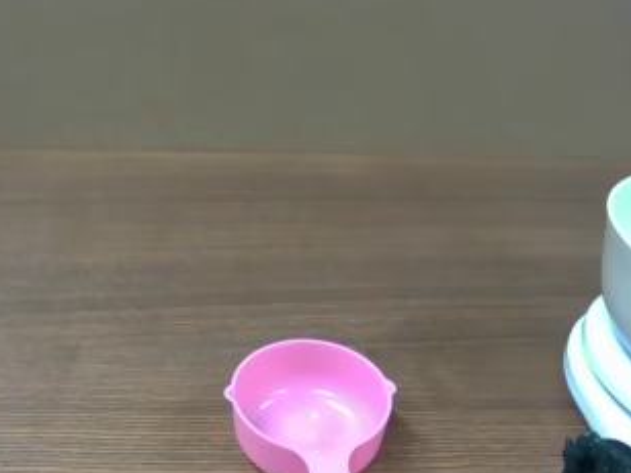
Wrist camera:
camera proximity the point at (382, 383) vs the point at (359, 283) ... point at (382, 383)
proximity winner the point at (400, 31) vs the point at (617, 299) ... point at (617, 299)
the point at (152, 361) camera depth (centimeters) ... 36.5
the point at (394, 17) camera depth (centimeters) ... 57.5
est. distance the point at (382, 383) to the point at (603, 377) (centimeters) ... 11.0
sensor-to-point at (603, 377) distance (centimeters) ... 33.5
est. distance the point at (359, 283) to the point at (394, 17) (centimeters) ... 25.7
